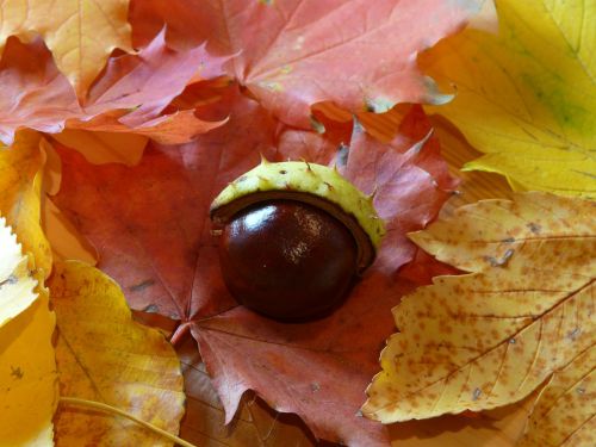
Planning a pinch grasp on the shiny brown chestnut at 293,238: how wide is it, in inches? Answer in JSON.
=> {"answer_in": 1.5}
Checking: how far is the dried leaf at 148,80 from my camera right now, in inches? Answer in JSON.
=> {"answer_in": 12.0}
